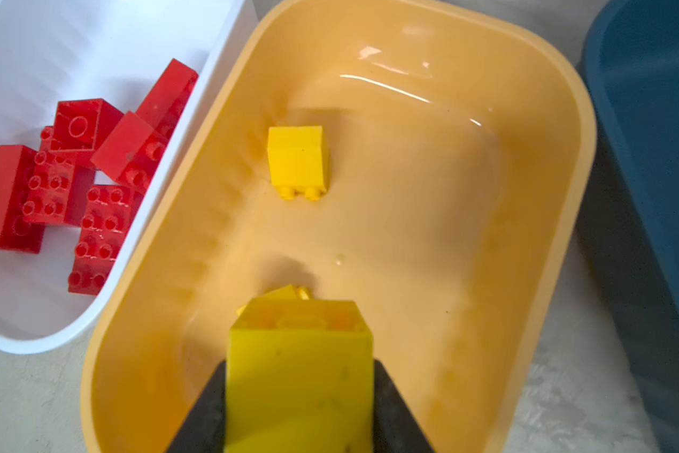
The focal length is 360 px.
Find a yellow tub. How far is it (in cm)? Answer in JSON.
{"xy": [584, 157], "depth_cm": 14.5}
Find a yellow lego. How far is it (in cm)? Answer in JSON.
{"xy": [298, 423], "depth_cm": 7.5}
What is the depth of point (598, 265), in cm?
18.1
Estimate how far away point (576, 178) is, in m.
0.144
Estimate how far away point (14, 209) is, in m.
0.231
